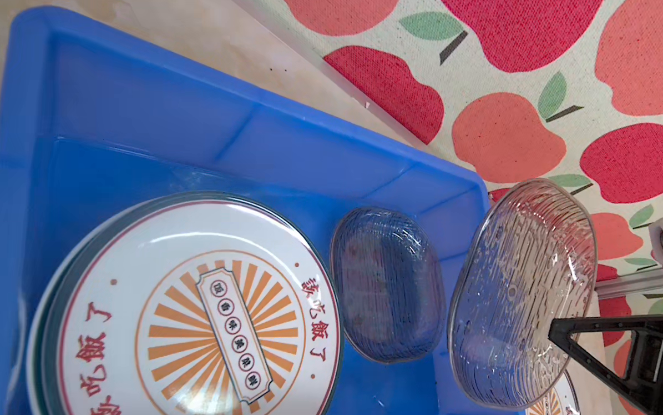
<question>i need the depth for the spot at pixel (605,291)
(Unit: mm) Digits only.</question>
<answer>779</answer>
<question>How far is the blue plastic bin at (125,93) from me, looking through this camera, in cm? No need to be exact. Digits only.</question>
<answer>23</answer>
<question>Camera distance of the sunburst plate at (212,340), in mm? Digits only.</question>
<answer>253</answer>
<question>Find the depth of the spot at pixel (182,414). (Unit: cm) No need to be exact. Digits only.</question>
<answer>23</answer>
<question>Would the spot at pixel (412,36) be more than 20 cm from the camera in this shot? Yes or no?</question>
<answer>yes</answer>
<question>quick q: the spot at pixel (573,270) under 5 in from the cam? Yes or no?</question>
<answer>no</answer>
